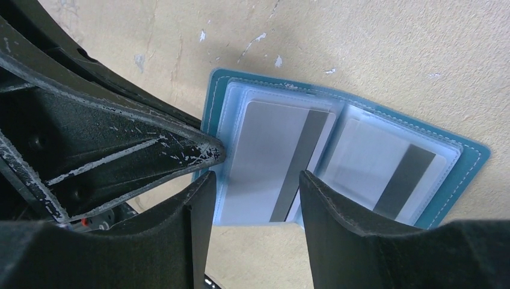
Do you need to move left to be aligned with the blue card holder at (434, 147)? No.
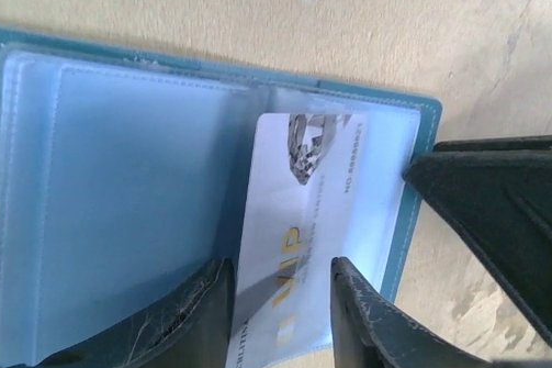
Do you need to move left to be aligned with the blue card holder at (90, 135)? Yes.
